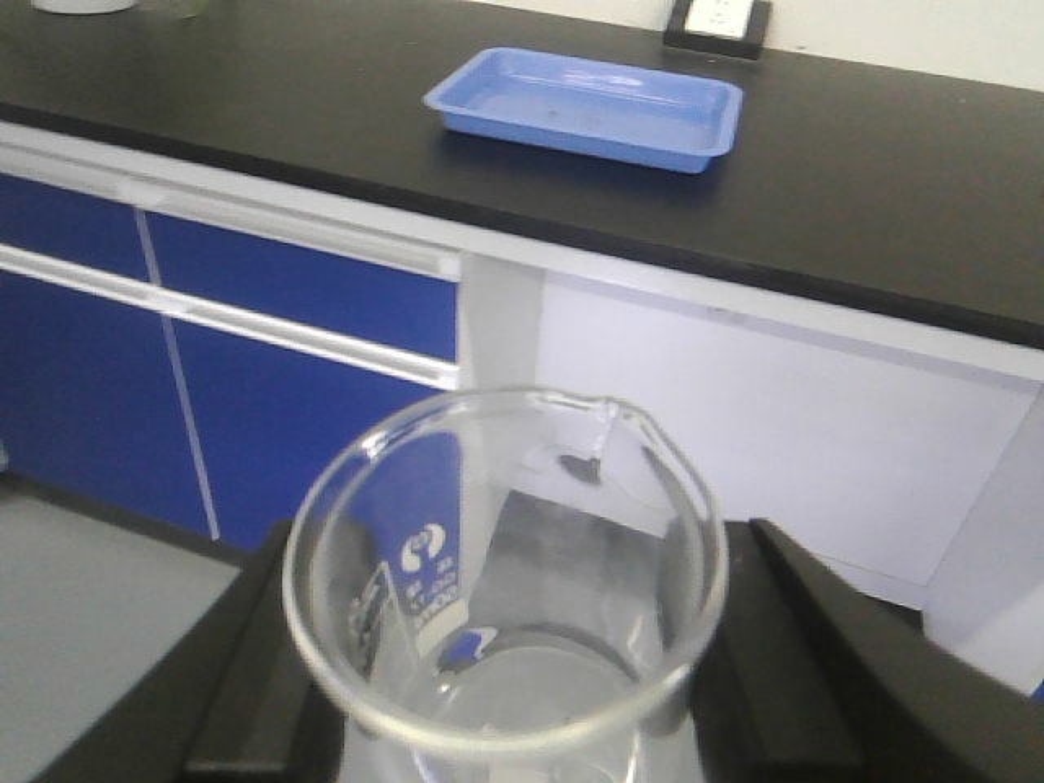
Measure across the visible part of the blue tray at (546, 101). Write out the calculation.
Actual size ≈ 32.9 cm
Opposite edges: (440, 84), (734, 131)
Apparent size = √((734 − 440)² + (131 − 84)²) = 298 px
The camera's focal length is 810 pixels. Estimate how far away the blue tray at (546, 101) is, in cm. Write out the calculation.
Distance from the camera = focal length × actual size / apparent size = 810 × 32.9 / 298 = 89.4 cm
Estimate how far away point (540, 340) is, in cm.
127.1
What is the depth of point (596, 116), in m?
0.959
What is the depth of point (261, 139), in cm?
82.9
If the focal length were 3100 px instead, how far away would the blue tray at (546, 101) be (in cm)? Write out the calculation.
Distance from the camera = focal length × actual size / apparent size = 3100 × 32.9 / 298 = 342.2 cm
